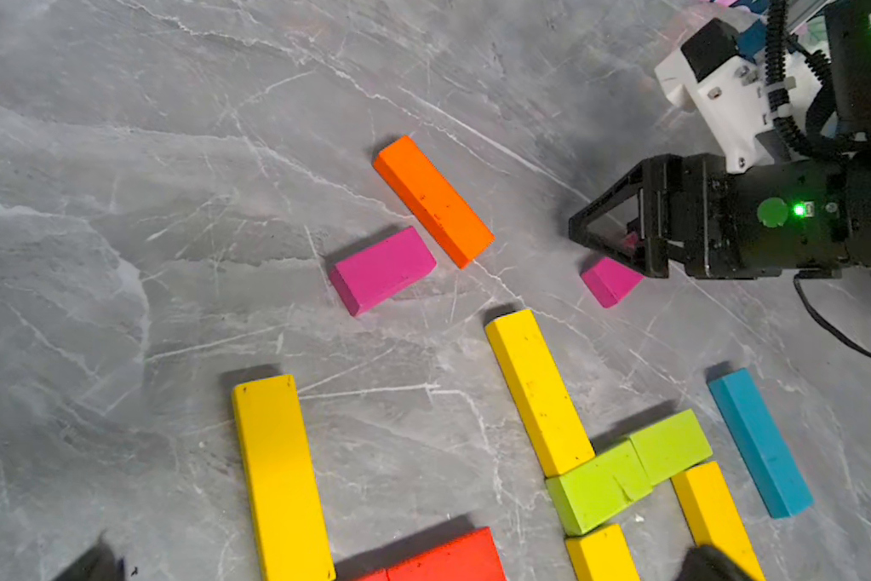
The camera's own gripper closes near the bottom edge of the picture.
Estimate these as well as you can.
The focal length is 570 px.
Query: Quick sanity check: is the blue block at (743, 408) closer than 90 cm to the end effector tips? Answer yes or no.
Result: yes
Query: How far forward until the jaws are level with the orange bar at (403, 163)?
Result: 29.7 cm
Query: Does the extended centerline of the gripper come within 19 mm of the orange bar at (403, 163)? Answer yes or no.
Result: no
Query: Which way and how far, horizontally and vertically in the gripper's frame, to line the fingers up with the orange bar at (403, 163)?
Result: left 0.7 cm, down 3.5 cm
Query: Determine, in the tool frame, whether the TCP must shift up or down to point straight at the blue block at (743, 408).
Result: down
